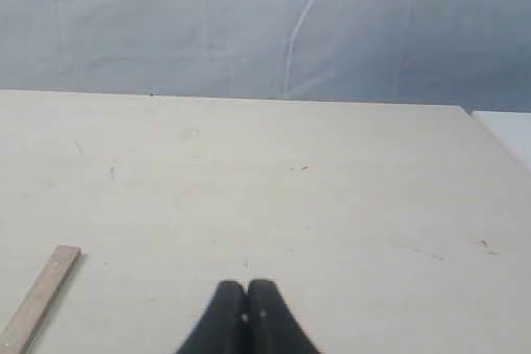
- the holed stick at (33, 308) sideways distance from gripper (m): 0.145 to the left
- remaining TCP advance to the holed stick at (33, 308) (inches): 7.9
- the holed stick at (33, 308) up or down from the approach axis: down
